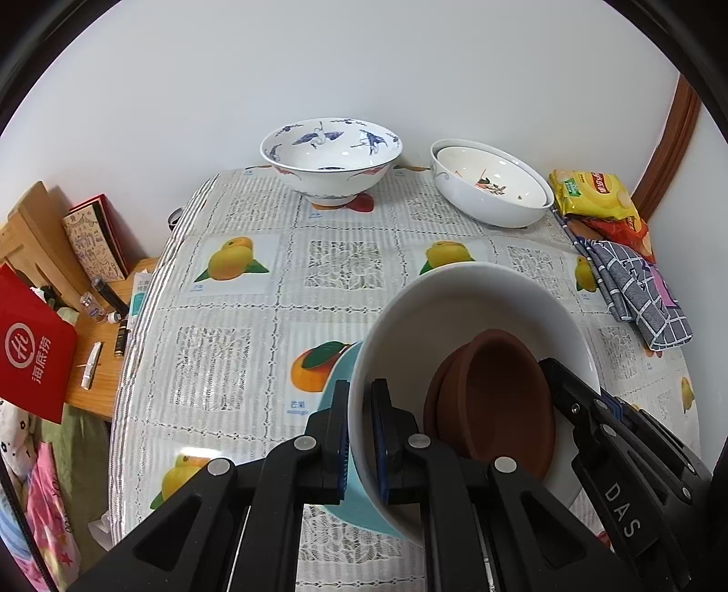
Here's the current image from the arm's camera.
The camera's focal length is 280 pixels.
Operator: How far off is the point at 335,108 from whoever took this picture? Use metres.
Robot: The camera is separated from the point at 335,108 by 0.34 metres.
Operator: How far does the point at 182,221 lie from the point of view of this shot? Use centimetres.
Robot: The range from the camera to the point at 182,221 is 33 centimetres.
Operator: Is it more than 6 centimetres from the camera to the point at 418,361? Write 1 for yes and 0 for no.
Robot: 1
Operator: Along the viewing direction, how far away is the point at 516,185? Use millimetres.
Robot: The range from the camera to the point at 516,185 is 371 millimetres.
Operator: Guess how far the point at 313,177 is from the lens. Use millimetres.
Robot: The camera sees the point at 313,177 at a depth of 267 millimetres.
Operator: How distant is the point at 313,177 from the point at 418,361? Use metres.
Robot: The point at 418,361 and the point at 313,177 sit about 0.23 metres from each other.
